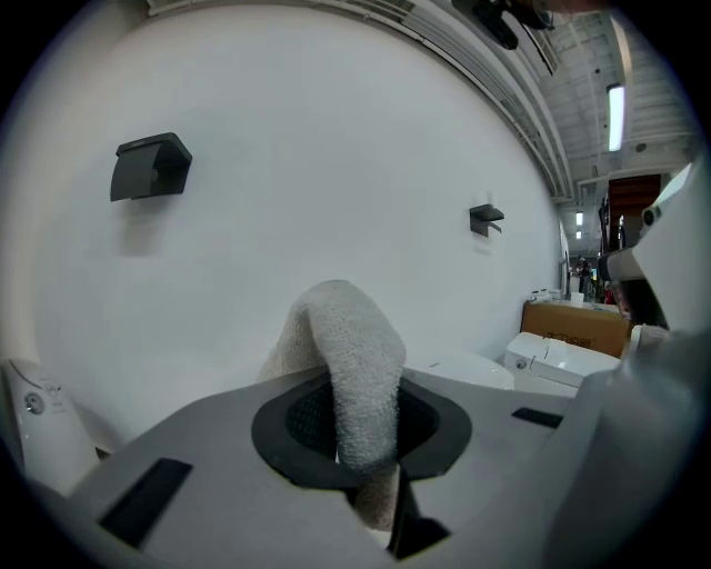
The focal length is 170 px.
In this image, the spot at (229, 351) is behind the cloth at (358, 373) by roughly 28.1 cm.
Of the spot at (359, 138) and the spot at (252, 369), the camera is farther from the spot at (359, 138).
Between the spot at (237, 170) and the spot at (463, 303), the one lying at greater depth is the spot at (463, 303).
